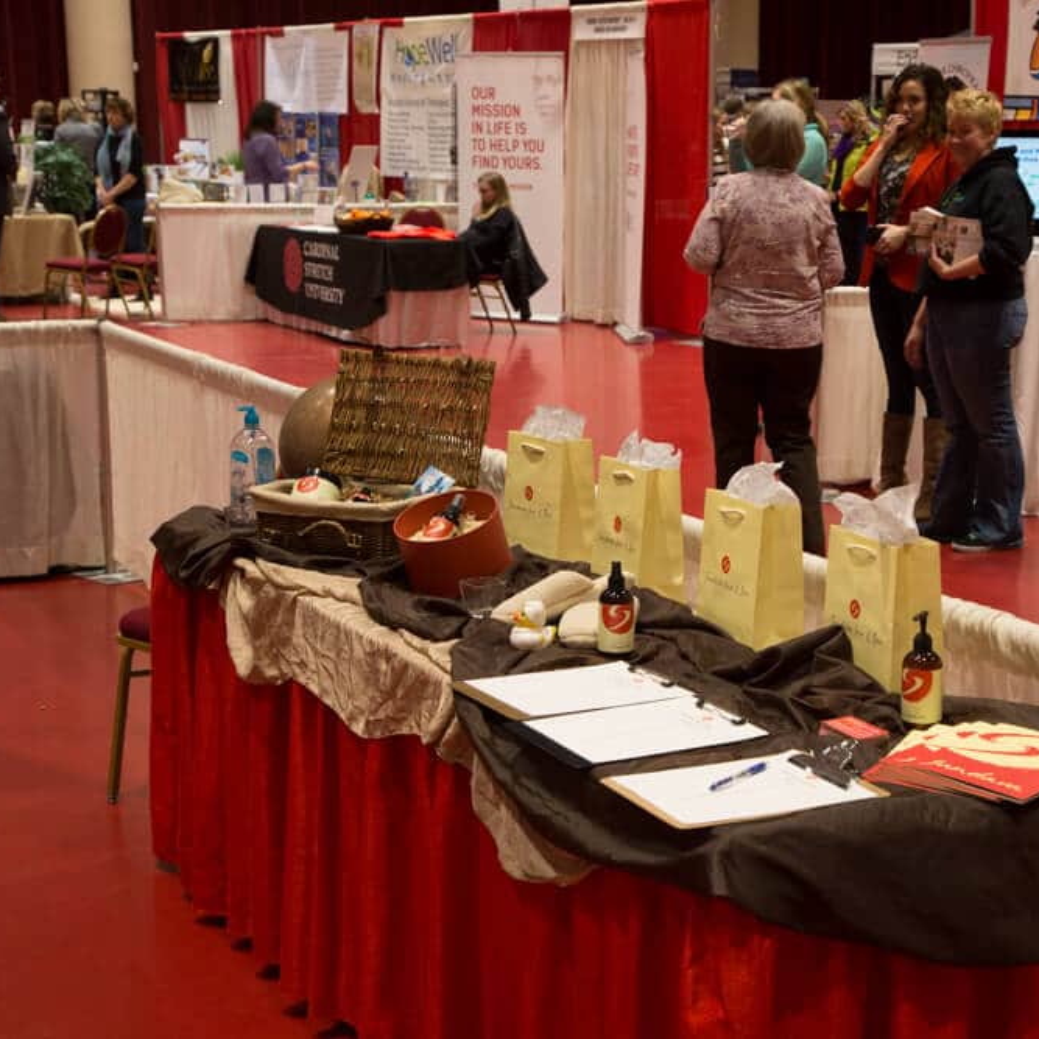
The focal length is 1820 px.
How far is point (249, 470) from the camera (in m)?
3.680
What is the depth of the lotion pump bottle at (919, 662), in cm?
217.2
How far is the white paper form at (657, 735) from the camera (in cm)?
220.3
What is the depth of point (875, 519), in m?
2.291
